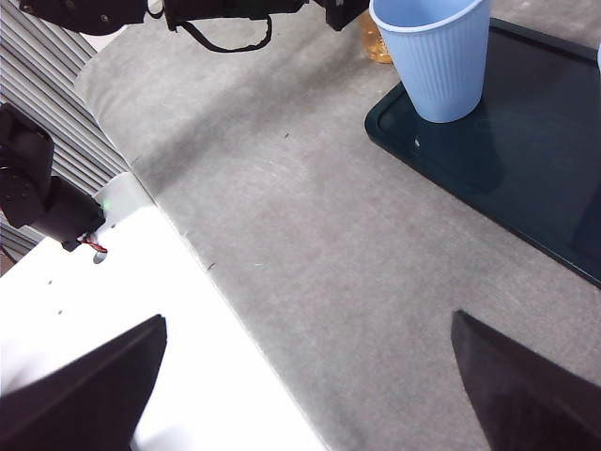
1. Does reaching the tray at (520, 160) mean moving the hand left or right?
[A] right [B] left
A
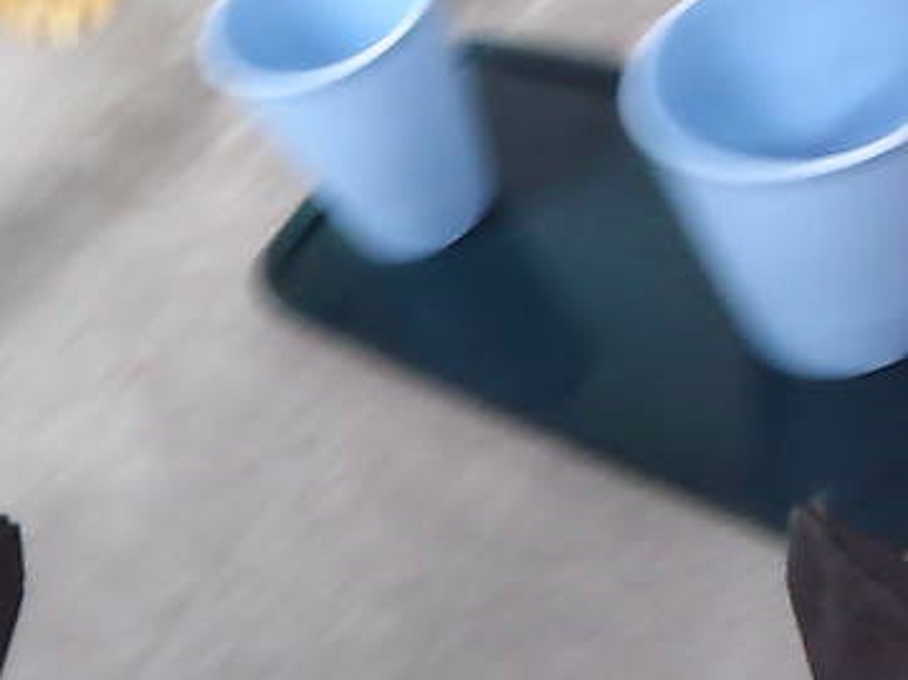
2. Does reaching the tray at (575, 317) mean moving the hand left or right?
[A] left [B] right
B
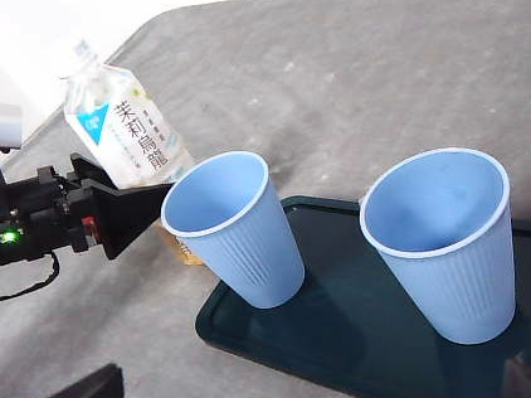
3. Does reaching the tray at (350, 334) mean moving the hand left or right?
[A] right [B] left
A
